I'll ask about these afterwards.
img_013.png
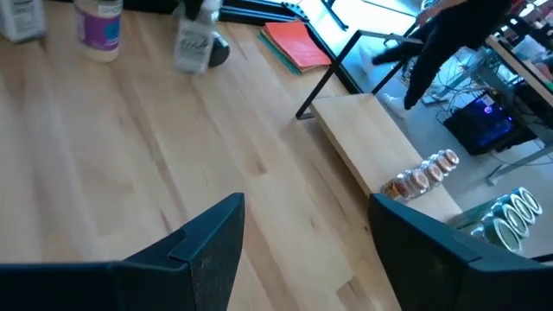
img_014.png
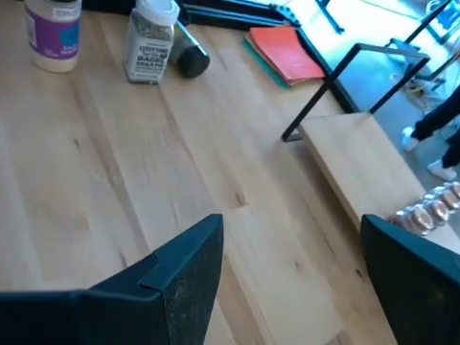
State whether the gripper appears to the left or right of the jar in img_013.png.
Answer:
Right
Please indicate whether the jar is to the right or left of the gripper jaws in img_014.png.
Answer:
Left
